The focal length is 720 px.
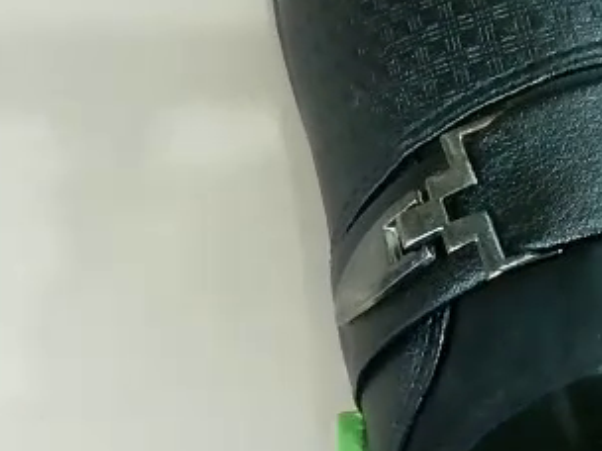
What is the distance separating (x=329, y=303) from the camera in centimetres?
18.4

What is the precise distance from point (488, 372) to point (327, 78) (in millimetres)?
62

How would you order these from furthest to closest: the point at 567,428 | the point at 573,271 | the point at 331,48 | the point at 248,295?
the point at 248,295 → the point at 567,428 → the point at 331,48 → the point at 573,271

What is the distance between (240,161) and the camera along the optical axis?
0.17 metres

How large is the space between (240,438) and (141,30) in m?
0.11

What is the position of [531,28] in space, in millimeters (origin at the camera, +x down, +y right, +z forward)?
(-31, 36, 107)

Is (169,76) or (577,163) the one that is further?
(169,76)

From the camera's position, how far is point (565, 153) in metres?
0.10

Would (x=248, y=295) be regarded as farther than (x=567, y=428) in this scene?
Yes

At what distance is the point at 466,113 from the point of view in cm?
10.9

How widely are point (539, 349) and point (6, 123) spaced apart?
0.13 metres

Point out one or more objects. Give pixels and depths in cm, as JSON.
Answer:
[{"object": "buckled shoe", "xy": [529, 86], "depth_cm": 10.5}]

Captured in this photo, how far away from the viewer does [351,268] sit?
121mm

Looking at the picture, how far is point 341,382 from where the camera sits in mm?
190

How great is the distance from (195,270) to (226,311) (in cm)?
1.4

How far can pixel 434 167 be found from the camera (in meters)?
0.11

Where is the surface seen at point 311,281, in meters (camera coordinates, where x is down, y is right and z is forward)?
(0.014, 0.003, 0.181)

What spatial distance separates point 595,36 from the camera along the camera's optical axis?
104 millimetres
